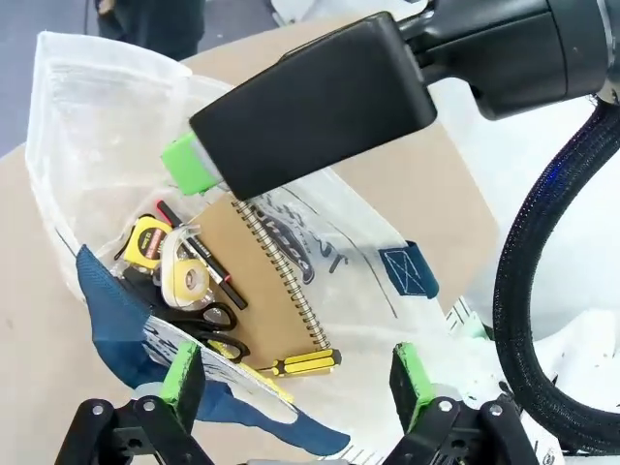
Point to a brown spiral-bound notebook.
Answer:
(275, 290)

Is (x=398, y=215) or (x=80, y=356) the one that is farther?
(x=398, y=215)

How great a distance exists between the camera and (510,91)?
0.283 ft

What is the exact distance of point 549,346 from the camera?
566 mm

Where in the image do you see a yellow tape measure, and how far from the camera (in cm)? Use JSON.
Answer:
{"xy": [146, 241], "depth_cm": 39.1}

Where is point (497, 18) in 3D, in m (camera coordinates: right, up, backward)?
(0.052, 0.059, -0.070)

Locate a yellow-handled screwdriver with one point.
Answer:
(307,362)

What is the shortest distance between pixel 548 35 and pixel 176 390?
155mm

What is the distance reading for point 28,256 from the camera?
34.0 centimetres

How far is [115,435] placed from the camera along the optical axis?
3.23 inches

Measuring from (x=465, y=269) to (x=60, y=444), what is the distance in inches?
29.69

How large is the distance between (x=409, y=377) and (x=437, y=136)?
2.314 feet

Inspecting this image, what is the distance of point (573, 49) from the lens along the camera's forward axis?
6.7cm

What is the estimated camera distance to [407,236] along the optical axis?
606 millimetres

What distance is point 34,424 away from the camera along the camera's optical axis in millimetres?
296

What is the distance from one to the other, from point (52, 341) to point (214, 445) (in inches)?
9.54

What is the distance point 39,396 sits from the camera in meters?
0.310

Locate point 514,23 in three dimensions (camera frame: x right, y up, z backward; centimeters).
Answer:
(5.7, 5.8, -6.9)

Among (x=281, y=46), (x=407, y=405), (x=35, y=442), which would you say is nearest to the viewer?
(x=407, y=405)

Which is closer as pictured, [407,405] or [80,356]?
[407,405]
